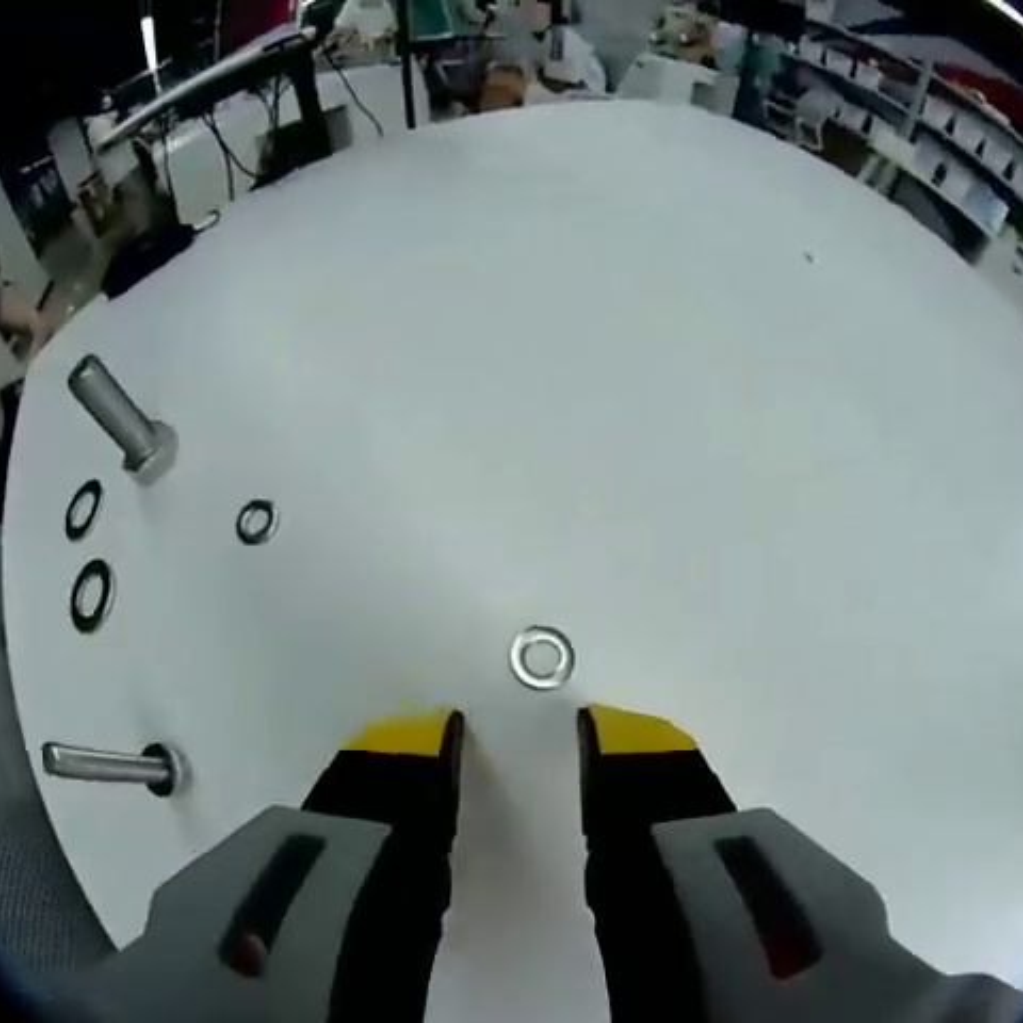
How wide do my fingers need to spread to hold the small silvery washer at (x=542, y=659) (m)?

0.021 metres

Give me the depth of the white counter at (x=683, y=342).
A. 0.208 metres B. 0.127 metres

A.

